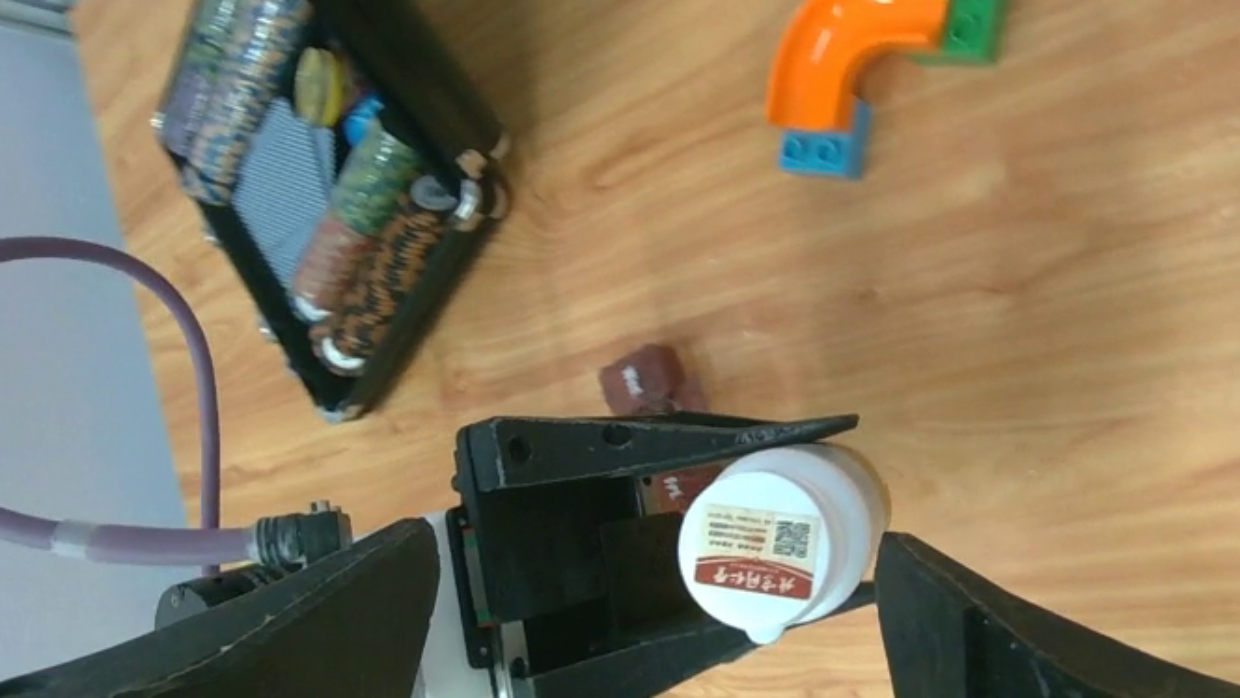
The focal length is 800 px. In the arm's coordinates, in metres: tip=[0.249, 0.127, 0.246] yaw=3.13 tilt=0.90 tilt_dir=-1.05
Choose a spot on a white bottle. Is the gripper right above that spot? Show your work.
White bottle: at (782, 530)
Where the gripper would land: (970, 420)
Gap right in the image ~ 0.000 m
Gap up in the image ~ -0.009 m
Image right, in the arm's axes = (cos(yaw), sin(yaw)) = (cos(3.13), sin(3.13)) = (-1.000, 0.012)
Image up, in the arm's axes = (-sin(yaw), cos(yaw)) = (-0.012, -1.000)
Move = gap right * image right + gap up * image up = 0.000 * (-1.000, 0.012) + (-0.009) * (-0.012, -1.000) = (0.000, 0.009) m
New position = tip + move = (0.249, 0.127) + (0.000, 0.009) = (0.249, 0.136) m
Length of the move = sqrt(0.000**2 + 0.009**2) = 0.009 m
Lined up (within 0.02 m)? 0.009 < 0.02, so yes
